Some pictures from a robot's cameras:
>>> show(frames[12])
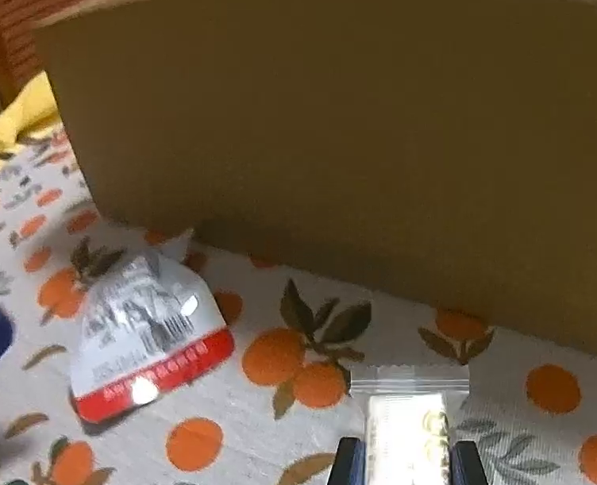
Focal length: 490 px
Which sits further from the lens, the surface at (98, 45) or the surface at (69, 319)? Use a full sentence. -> Comparing the surface at (98, 45) and the surface at (69, 319), the more distant object is the surface at (69, 319).
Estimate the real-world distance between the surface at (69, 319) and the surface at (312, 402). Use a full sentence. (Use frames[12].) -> A straight line from the surface at (69, 319) to the surface at (312, 402) would be 13.0cm long.
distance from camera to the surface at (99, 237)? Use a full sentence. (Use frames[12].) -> The camera is separated from the surface at (99, 237) by 26.3cm.
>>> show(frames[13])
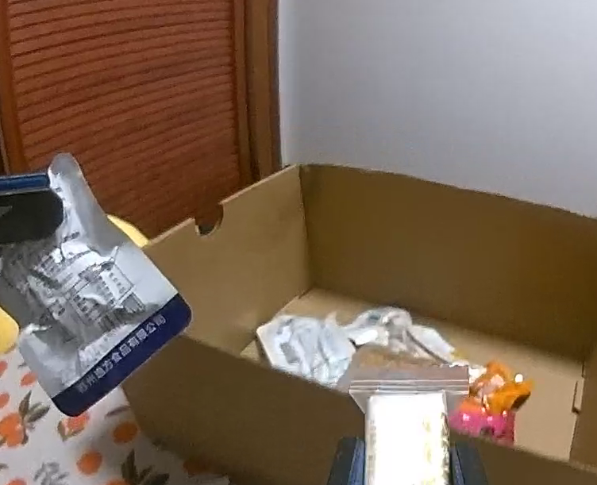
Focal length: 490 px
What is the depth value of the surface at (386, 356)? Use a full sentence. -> The distance between the lens and the surface at (386, 356) is 33.5cm.
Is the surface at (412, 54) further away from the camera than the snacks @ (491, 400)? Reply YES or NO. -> YES
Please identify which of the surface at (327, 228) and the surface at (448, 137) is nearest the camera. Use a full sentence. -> Between the surface at (327, 228) and the surface at (448, 137), the one that comes first in depth is the surface at (327, 228).
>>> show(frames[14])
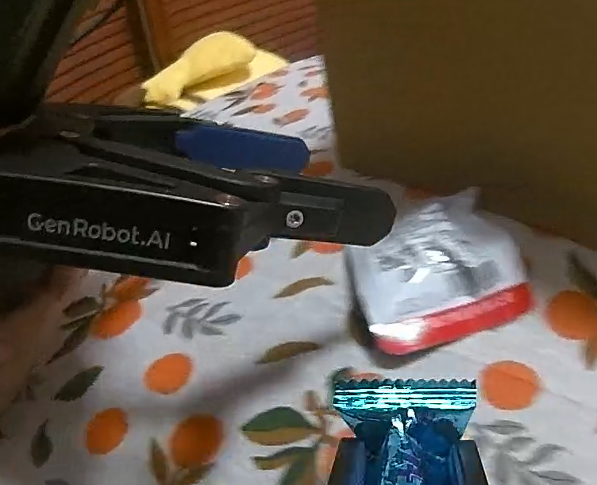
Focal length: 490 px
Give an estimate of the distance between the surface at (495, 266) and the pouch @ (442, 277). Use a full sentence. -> Between the surface at (495, 266) and the pouch @ (442, 277), the distance is 2.1cm.
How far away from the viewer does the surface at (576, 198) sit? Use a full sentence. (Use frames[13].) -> The distance from the camera to the surface at (576, 198) is 182.5cm.
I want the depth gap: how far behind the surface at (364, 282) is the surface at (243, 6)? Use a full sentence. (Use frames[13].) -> The additional distance from the camera to the surface at (243, 6), beyond the surface at (364, 282), is 77.0cm.
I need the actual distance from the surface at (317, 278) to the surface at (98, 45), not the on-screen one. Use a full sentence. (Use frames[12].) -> The surface at (317, 278) and the surface at (98, 45) sit about 13.9cm from each other.
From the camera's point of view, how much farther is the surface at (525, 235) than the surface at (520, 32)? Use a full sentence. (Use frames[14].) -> How much farther the surface at (525, 235) is than the surface at (520, 32) from the camera: 4.5cm.
